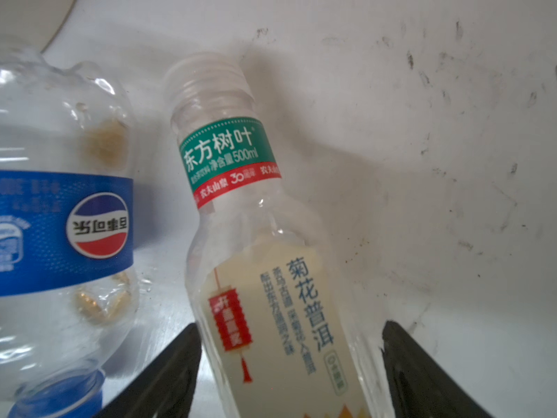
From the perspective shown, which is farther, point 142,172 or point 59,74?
point 142,172

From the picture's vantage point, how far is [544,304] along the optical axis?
0.146 metres

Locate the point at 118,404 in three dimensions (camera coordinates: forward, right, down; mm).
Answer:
(70, -45, 52)

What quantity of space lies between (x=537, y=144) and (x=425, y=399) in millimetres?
177

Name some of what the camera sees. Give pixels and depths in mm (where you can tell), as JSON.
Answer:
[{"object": "tea bottle", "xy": [275, 289], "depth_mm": 76}, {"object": "blue band", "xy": [41, 232]}]

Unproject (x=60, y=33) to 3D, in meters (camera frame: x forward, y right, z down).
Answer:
(0.139, -0.125, -0.094)

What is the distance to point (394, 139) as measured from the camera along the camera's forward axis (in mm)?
145

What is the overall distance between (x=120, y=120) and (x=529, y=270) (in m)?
0.254

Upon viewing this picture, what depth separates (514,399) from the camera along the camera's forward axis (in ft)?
0.473

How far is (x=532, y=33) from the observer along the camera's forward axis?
0.479 feet

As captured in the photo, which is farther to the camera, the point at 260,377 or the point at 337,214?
the point at 337,214

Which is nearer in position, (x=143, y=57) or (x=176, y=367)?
(x=176, y=367)

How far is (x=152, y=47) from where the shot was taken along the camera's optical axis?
0.461 ft

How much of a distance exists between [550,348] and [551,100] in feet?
0.502

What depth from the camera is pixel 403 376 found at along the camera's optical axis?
0.263ft

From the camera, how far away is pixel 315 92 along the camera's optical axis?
143 millimetres

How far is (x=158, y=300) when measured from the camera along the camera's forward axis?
0.142 meters

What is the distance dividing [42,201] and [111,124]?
0.133 feet
